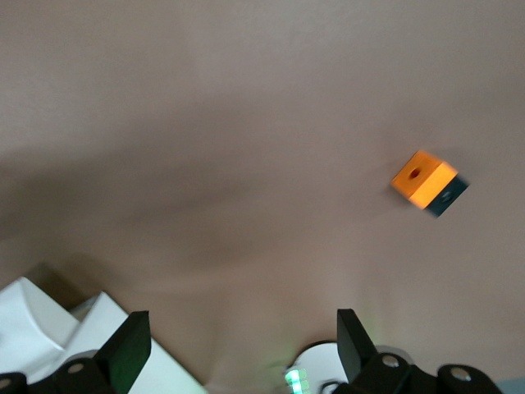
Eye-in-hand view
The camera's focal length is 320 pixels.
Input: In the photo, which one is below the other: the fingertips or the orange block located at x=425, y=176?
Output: the fingertips
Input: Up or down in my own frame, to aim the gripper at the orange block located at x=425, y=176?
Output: up
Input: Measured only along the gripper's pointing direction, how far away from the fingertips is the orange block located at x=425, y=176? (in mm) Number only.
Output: 338
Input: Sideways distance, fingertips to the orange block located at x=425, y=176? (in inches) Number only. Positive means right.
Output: 10.5
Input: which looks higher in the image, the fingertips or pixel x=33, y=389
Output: the fingertips
